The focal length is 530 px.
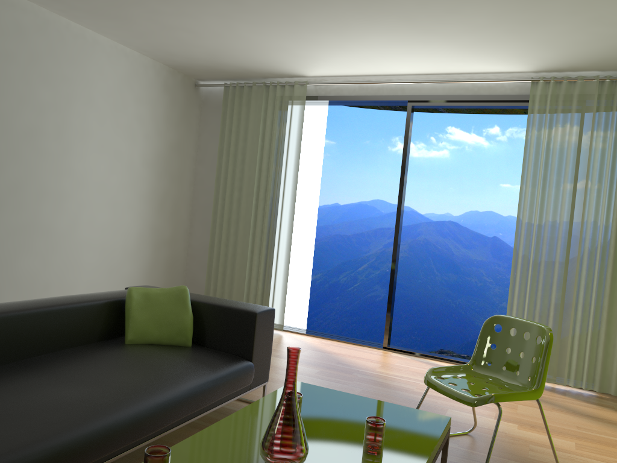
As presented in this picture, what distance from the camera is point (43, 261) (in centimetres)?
441

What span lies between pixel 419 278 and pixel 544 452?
821 cm

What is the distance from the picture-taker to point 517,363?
288cm

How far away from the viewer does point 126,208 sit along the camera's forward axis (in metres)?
5.21

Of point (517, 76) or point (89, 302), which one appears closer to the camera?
point (89, 302)

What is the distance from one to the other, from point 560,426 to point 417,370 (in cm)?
128

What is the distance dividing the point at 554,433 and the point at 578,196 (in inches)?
79.3

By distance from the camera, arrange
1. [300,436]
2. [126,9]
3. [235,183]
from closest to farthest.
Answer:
[300,436]
[126,9]
[235,183]

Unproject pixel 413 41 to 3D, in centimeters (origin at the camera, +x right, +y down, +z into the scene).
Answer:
(81, -146, 411)

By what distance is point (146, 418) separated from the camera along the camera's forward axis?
7.33 feet

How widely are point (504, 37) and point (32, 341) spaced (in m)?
3.60

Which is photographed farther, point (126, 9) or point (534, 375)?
point (126, 9)

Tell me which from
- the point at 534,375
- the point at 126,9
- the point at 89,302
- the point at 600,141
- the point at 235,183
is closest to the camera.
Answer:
the point at 534,375

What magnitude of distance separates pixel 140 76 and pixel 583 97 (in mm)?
4017

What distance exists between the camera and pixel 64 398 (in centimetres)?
216

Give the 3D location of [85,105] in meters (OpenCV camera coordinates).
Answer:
(-1.94, -1.09, 4.64)

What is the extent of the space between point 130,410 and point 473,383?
174cm

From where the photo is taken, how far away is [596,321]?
172 inches

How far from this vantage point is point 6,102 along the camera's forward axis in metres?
3.98

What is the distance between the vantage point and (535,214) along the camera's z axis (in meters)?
4.58

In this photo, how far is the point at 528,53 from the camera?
163 inches

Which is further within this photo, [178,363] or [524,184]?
[524,184]

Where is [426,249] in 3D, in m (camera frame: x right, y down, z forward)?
(2.47, 0.38, 11.15)
